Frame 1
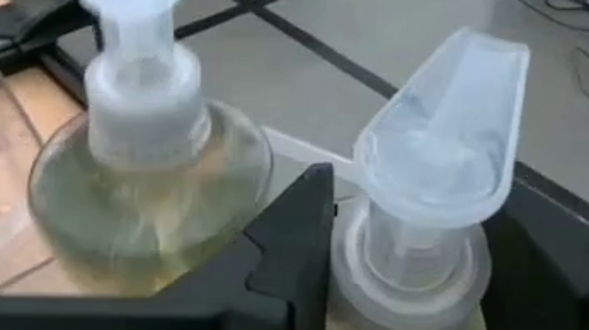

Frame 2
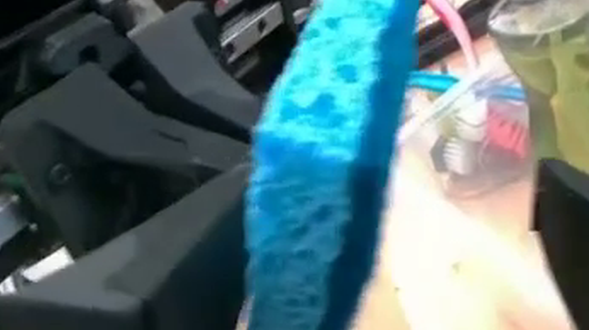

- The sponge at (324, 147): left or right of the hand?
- Left
